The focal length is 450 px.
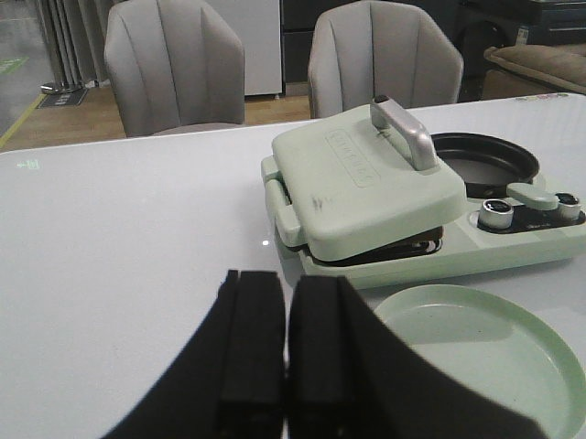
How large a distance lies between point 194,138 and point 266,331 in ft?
2.731

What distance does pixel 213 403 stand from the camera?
67mm

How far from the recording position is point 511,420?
62 millimetres

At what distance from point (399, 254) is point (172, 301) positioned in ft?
0.809

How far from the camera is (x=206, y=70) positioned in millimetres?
1687

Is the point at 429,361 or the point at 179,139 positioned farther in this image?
the point at 179,139

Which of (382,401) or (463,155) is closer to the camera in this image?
(382,401)

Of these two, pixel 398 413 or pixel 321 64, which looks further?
pixel 321 64

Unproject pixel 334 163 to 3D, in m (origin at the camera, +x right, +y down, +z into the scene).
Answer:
(0.047, -0.042, 0.519)

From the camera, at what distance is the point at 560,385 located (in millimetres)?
378

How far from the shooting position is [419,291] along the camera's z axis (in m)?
0.463

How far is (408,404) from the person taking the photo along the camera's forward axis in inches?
2.52

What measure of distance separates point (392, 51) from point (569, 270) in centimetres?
104.3

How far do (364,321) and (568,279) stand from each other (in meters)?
0.515

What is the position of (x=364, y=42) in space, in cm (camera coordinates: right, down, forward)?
(22.2, -49.0, 140.9)

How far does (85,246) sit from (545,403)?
20.73 inches

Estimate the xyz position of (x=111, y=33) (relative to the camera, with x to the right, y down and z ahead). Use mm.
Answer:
(-604, -549, 1499)

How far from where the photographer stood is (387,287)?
1.602ft

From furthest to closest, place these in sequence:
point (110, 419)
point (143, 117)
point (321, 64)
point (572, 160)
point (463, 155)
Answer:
point (143, 117) → point (321, 64) → point (572, 160) → point (463, 155) → point (110, 419)

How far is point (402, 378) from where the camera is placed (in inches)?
2.77

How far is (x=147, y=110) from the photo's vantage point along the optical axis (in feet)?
5.358

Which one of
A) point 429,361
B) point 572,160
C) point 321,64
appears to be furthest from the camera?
point 321,64

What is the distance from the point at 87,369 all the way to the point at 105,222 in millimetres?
259
